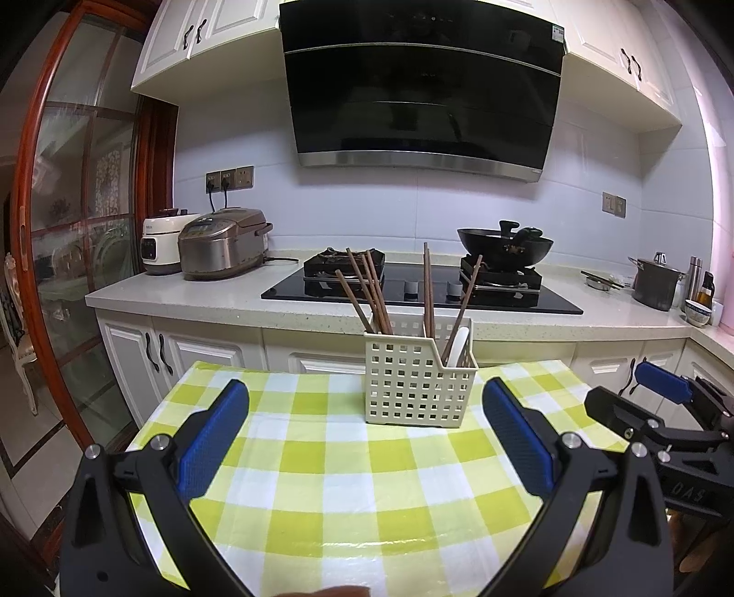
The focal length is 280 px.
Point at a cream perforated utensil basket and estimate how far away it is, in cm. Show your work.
Location: (408, 388)
Edge pixels: (365, 371), (476, 371)
Span in the image = 476 - 365 = 111 px
Real span ≈ 14.3 cm
Distance from the camera = focal length × real span / span in the image = 280 × 14.3 / 111 = 36.1 cm
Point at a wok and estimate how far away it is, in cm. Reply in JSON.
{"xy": [505, 249], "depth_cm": 65.9}
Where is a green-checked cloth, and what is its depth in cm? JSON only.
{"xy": [317, 498], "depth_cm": 25.9}
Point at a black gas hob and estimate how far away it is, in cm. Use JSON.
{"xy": [495, 293], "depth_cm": 69.3}
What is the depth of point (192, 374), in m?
0.47
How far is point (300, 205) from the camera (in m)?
1.07
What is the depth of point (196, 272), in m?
0.78
